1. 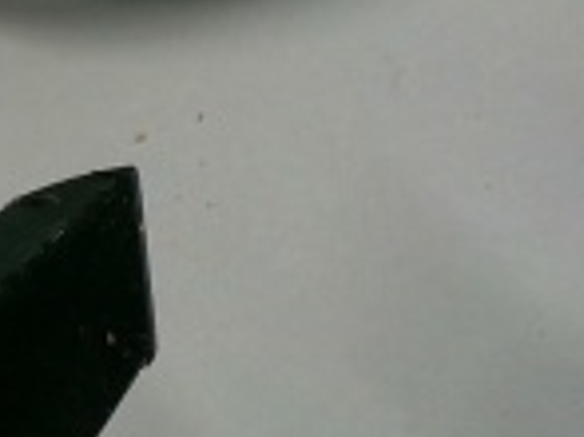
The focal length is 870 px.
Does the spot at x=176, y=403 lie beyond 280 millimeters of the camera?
nope
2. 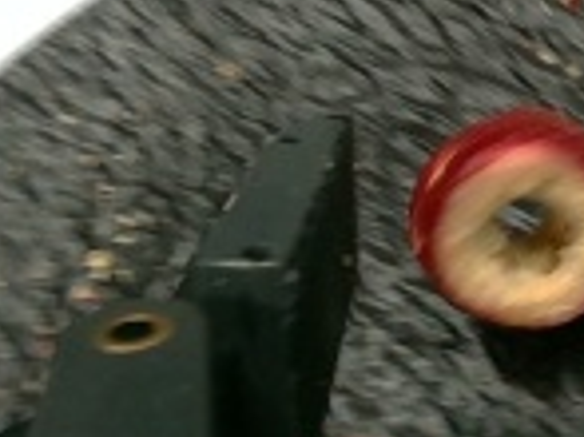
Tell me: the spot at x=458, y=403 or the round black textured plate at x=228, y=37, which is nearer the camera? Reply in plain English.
It's the spot at x=458, y=403.
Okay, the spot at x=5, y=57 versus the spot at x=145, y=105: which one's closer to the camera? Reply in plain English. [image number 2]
The spot at x=145, y=105.
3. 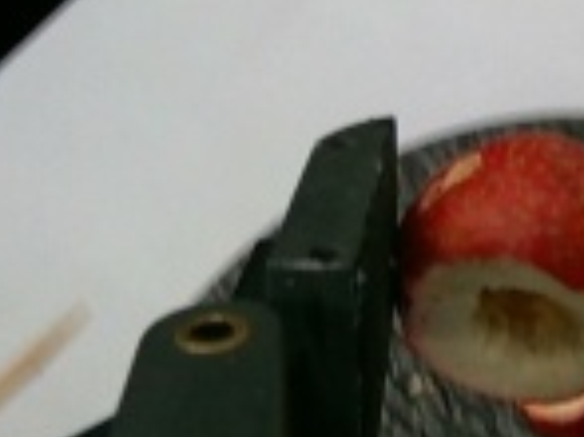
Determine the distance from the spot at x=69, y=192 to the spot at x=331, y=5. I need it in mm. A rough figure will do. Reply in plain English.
Best guess: 137 millimeters.
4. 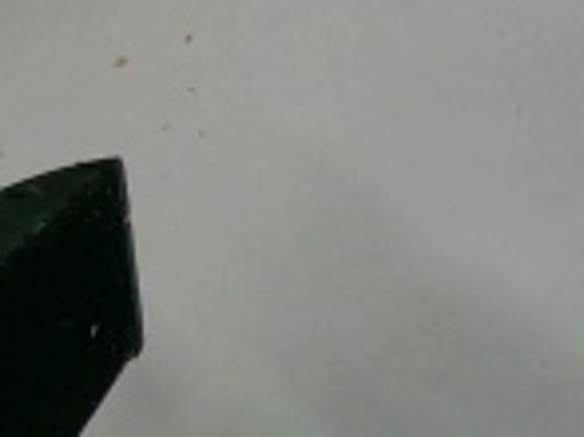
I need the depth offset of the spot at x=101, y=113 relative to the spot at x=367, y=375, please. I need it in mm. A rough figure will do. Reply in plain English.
The gap is 38 millimeters.
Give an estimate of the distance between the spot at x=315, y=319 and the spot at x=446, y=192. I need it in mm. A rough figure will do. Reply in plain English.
Somewhere around 26 millimeters.
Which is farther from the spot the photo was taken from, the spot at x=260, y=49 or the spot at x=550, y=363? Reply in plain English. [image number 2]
The spot at x=260, y=49 sits farther back.
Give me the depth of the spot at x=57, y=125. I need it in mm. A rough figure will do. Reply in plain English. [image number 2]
The depth is 197 millimeters.
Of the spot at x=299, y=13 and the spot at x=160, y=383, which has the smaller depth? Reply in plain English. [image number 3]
The spot at x=160, y=383 is nearer.
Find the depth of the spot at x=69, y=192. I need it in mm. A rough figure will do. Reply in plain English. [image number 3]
The camera is 394 millimeters from the spot at x=69, y=192.
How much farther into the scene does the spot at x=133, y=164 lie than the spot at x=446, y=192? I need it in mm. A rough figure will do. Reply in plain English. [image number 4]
Roughly 21 millimeters.
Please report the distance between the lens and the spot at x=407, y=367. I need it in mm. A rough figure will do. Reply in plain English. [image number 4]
About 115 millimeters.
